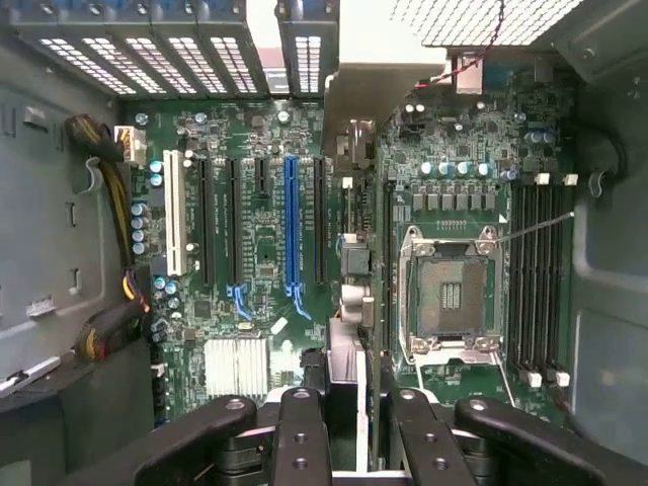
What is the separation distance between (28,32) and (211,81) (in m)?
0.105

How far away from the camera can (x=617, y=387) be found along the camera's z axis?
0.833ft

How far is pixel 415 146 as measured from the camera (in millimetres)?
304

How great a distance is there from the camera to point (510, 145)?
1.003 ft

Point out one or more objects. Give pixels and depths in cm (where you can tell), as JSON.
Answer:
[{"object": "gpu", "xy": [356, 253]}, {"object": "CPU socket", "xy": [452, 294], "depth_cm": 31.1}, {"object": "green motherboard", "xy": [252, 253], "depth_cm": 30.7}]

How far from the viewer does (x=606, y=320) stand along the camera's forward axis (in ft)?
0.869

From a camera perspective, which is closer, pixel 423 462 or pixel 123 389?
pixel 423 462

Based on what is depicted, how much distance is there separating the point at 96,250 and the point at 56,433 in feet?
0.354

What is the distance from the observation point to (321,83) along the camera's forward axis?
10.46 inches

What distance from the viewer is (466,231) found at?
1.014 feet

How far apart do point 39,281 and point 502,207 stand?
30.5 centimetres

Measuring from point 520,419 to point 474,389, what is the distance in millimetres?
242

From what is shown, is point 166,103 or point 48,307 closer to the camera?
point 48,307

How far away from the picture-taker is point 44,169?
196 millimetres

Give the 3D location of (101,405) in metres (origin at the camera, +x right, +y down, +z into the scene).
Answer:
(-0.120, 0.086, 0.214)

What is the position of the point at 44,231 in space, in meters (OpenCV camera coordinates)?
(-0.140, -0.008, 0.198)

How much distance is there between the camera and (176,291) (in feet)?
1.003

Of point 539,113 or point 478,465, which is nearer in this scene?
point 478,465
